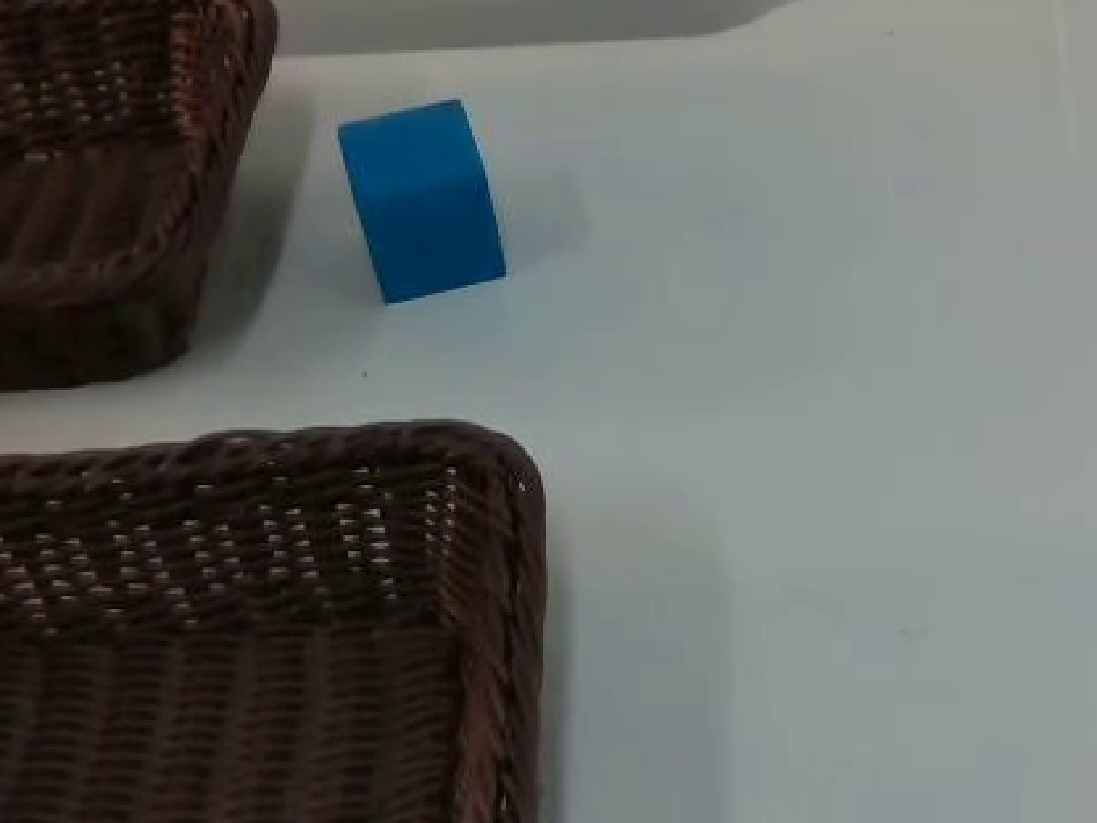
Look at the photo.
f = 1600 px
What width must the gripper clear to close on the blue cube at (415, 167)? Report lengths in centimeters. approximately 4.7 cm
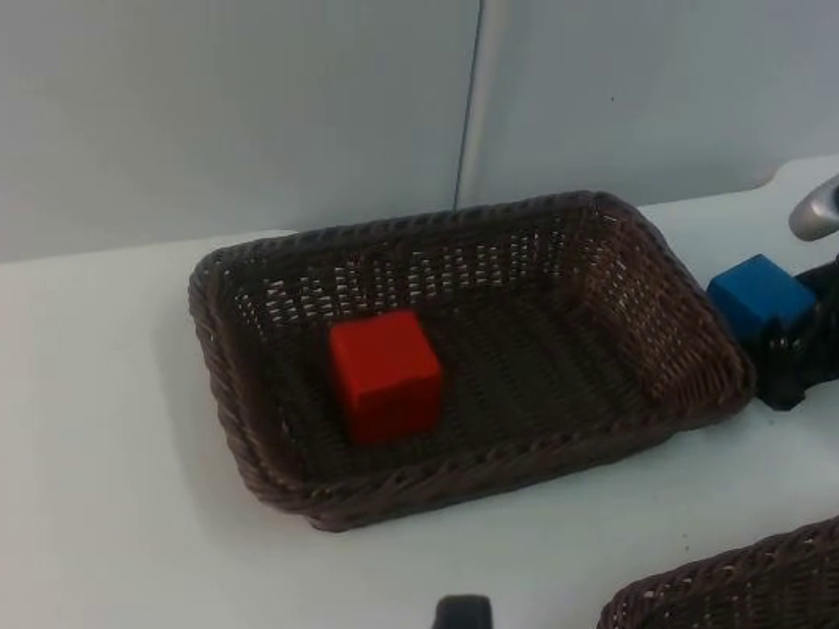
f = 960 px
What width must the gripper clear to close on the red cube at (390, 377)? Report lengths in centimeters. approximately 5.6 cm
